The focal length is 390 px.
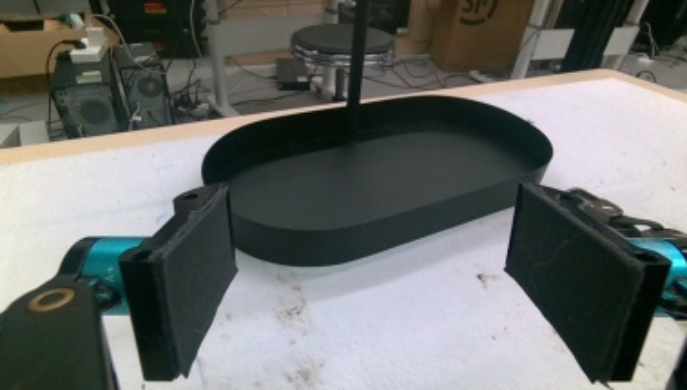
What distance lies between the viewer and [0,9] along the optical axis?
2.23 metres

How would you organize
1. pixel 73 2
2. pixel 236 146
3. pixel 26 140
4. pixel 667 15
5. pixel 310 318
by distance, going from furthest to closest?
1. pixel 667 15
2. pixel 73 2
3. pixel 26 140
4. pixel 236 146
5. pixel 310 318

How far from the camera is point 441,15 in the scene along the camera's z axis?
2563mm

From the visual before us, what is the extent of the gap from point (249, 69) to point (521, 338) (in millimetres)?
2403

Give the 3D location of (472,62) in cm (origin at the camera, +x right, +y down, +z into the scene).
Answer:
(84.4, -86.8, 260.9)

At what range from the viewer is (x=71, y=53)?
1.32 meters

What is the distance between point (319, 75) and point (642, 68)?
2.51 metres

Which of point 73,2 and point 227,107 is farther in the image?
point 73,2

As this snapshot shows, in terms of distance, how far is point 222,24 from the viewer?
5.357ft

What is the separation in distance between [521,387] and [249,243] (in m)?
0.17

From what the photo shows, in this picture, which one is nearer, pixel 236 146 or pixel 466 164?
pixel 236 146

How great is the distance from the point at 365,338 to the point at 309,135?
21.0cm

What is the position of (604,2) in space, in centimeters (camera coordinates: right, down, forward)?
(79.2, -58.3, 121.0)

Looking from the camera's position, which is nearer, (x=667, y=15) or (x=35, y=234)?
(x=35, y=234)

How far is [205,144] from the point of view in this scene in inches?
14.36

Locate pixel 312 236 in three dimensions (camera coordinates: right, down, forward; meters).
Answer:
(-0.018, 0.025, 0.231)

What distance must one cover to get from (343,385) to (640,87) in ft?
2.10

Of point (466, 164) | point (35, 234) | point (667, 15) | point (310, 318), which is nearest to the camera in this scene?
point (310, 318)

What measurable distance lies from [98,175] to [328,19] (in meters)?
1.77

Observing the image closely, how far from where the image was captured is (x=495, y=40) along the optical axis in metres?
2.54

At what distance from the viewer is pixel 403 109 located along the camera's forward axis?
1.314 feet

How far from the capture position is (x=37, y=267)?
0.759 ft

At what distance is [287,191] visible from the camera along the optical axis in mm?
307
